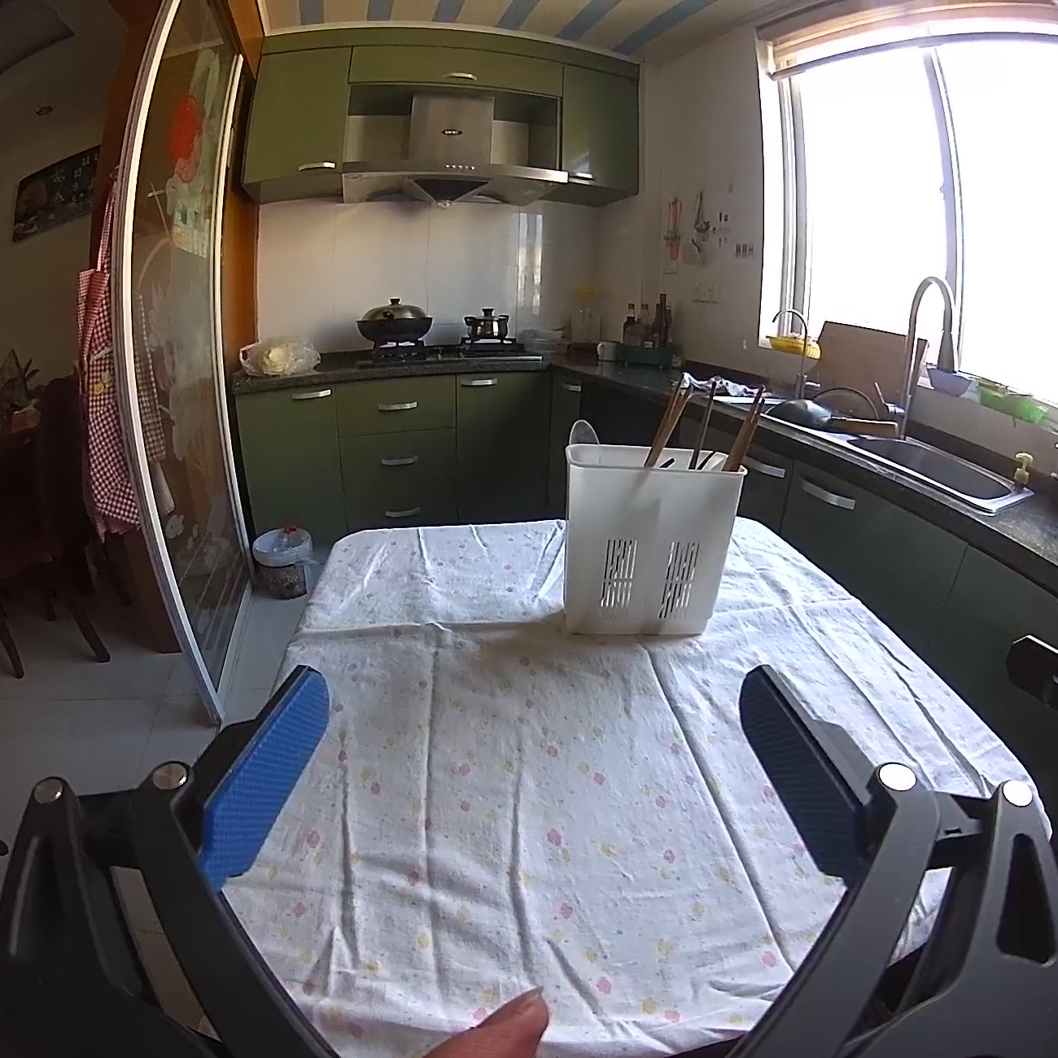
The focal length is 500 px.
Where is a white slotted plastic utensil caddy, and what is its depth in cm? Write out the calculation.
Pixel: (648, 538)
Edge pixels: (566, 538), (728, 541)
Size in pixels = √((728 - 566)² + (541 - 538)²) = 162 px
Actual size ≈ 13.5 cm
Depth = focal length × actual size / size in pixels = 500 × 13.5 / 162 = 41.7 cm
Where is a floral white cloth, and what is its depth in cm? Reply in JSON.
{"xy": [521, 802], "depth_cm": 27.4}
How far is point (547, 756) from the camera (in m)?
0.311
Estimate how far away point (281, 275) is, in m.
1.895
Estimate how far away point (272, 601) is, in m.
1.704
